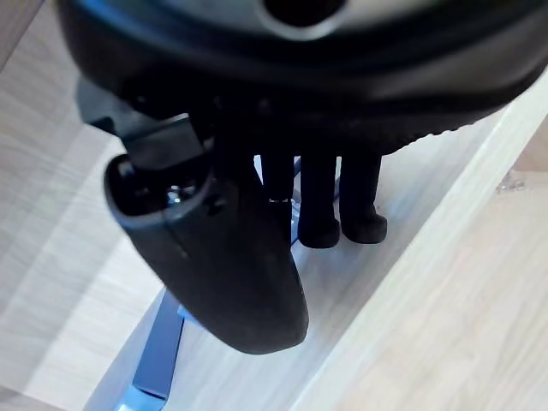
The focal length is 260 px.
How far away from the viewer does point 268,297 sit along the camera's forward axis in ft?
0.24

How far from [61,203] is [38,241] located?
2.49 inches

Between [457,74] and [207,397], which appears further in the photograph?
[207,397]

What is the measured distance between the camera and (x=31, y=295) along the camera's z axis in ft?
1.21

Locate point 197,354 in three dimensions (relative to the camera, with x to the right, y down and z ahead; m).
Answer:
(-0.070, 0.124, 0.221)

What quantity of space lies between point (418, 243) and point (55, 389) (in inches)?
22.35

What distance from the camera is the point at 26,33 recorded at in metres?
0.33

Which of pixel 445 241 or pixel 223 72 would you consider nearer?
pixel 223 72

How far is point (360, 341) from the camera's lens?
10.0 cm

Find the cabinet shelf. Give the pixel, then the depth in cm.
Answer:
[429, 257], 9.6 cm

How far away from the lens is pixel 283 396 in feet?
0.39

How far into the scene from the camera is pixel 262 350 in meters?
0.09

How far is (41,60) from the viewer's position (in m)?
0.34

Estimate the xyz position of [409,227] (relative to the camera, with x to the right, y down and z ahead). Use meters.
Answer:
(0.051, 0.007, 0.102)

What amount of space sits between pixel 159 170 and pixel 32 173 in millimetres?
430

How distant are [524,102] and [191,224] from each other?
0.427ft

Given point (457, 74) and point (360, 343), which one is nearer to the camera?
point (457, 74)

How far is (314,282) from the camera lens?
0.14m
